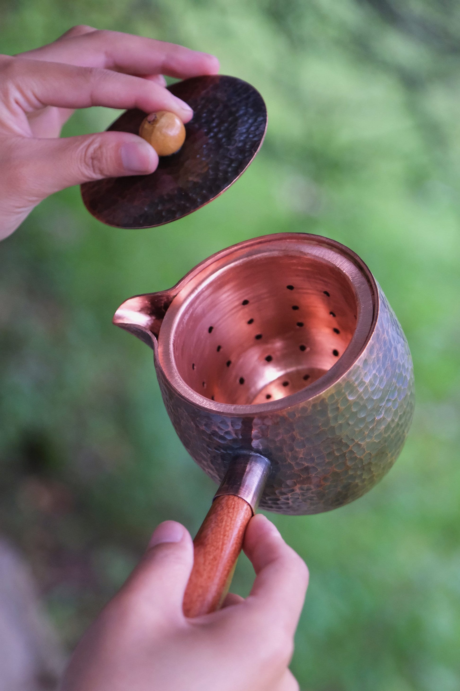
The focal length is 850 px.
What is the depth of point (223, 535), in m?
0.316
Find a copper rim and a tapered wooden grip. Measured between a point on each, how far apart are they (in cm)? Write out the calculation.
Copper rim: pixel (240, 262), depth ≈ 37.7 cm
Tapered wooden grip: pixel (216, 554), depth ≈ 31.1 cm
Gap across the image ≈ 11.4 cm
Depth gap = 37.7 − 31.1 = 6.6 cm
Distance = √(gap across the image² + depth gap²) = √(11.4² + 6.6²) = 13.2 cm
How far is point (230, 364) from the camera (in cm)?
41.8
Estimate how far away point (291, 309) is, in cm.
41.5
